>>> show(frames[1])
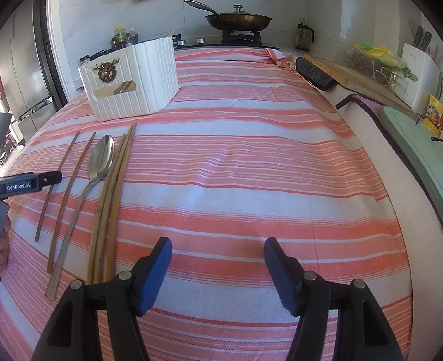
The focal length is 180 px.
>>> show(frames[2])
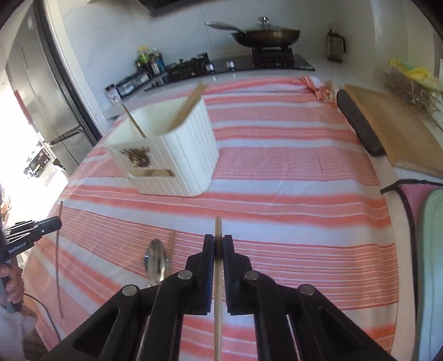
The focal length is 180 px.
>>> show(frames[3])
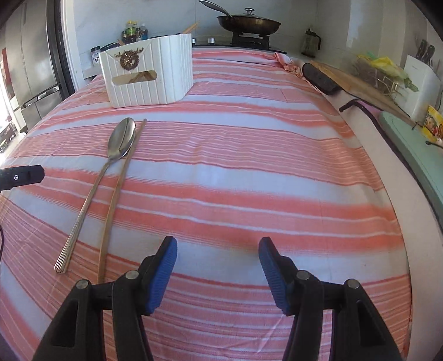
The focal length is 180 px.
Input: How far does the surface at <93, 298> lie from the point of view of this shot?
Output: I'd say 5.3cm.
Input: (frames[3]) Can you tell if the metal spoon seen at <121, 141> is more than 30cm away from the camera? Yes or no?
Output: no
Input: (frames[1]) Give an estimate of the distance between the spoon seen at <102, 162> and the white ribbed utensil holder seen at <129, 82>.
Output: Somewhere around 14.1cm.
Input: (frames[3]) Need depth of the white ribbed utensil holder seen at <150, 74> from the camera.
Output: Approximately 24.4cm.
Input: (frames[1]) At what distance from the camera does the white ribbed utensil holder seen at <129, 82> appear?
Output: The camera is 22.5cm from the white ribbed utensil holder seen at <129, 82>.
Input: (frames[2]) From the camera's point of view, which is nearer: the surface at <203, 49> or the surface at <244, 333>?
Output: That's the surface at <244, 333>.
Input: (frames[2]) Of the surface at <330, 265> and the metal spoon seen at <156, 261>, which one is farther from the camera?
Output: The metal spoon seen at <156, 261>, I'd say.
